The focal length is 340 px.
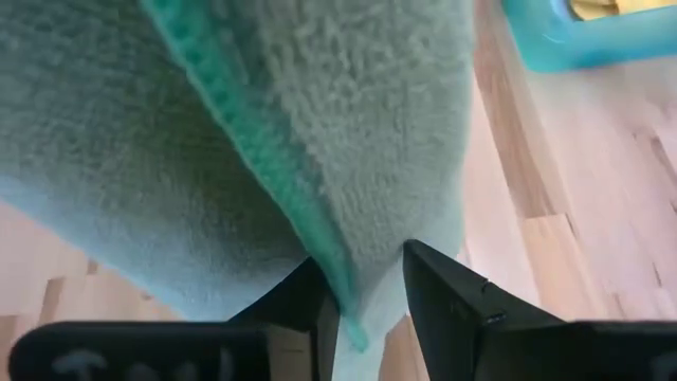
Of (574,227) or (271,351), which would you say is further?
(574,227)

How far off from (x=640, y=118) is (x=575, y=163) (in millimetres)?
74

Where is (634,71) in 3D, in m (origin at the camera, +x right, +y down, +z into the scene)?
(0.266, -0.110, 0.308)

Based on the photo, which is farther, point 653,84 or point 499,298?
point 653,84

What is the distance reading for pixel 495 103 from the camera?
31.1 centimetres

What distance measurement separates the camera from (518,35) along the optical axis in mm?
324

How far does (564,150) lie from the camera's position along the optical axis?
0.289m

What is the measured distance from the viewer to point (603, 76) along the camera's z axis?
310 millimetres

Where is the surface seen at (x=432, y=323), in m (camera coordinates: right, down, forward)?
(0.022, 0.031, 0.081)

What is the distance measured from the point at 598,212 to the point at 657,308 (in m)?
0.075

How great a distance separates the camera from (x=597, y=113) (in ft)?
0.977

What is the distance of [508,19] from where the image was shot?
0.341 meters

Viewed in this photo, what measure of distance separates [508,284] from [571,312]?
46 mm

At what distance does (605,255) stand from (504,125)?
0.129 metres

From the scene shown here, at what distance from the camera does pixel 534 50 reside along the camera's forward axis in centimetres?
30.6

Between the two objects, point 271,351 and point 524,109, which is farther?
point 524,109

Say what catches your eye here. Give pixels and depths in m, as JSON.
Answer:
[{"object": "teal tray", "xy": [592, 33], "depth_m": 0.287}]

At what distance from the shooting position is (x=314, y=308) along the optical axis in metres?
0.064
